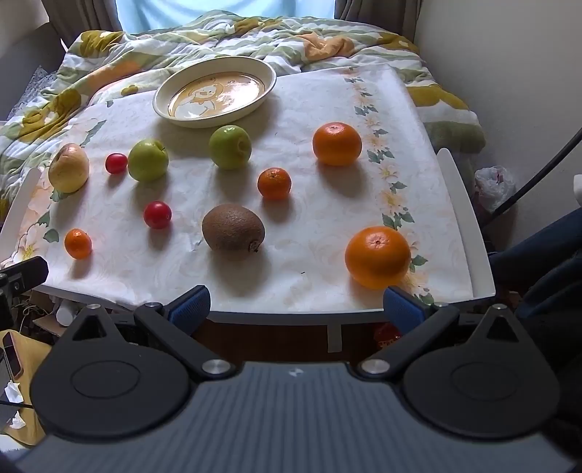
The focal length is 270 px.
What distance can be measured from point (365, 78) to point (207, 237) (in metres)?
0.40

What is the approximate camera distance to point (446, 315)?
7.5 cm

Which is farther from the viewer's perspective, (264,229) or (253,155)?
(253,155)

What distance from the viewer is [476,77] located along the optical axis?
70.0 centimetres

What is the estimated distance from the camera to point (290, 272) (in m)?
0.25

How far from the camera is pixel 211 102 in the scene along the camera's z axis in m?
0.38

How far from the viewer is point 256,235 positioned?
240 mm

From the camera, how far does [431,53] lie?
95.7cm

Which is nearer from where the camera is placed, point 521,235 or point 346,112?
point 346,112

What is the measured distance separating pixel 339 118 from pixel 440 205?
18.7 cm

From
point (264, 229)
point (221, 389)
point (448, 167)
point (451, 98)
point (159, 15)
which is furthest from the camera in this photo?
point (159, 15)

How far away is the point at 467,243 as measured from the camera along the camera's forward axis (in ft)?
0.81

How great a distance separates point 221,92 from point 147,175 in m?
0.20

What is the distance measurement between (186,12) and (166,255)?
161.8cm

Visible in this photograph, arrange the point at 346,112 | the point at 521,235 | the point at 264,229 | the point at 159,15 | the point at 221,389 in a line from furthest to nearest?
the point at 159,15, the point at 521,235, the point at 346,112, the point at 264,229, the point at 221,389

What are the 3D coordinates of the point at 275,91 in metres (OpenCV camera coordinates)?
(-0.030, -0.215, 0.403)

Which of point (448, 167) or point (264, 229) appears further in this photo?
point (448, 167)

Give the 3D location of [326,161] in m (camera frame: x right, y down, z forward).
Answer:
(0.037, -0.072, 0.306)

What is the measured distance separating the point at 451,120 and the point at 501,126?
1.027ft

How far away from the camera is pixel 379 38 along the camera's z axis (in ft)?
2.96

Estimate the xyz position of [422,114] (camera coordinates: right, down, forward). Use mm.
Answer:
(301, -256, 548)

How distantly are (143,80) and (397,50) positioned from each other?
3.097 ft

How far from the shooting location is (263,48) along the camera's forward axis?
831 mm
